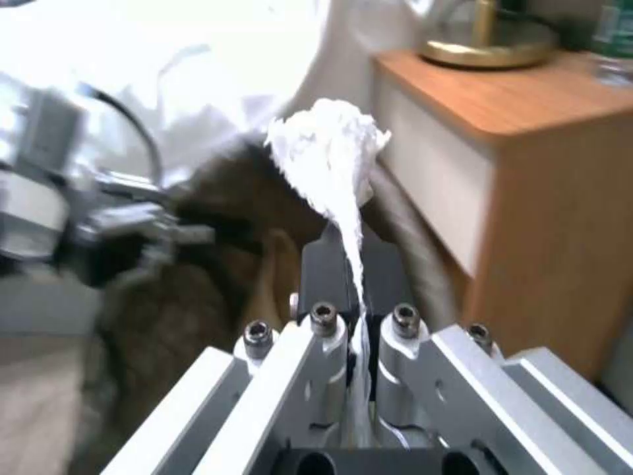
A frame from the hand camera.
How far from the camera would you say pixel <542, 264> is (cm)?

roughly 41.9 centimetres

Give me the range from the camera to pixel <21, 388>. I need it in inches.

roughly 27.5 inches

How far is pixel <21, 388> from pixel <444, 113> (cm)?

roughly 93.7 centimetres

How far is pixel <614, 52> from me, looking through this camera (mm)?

roughly 394 millimetres

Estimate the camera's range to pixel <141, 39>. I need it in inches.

roughly 21.3 inches

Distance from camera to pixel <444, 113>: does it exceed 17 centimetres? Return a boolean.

true

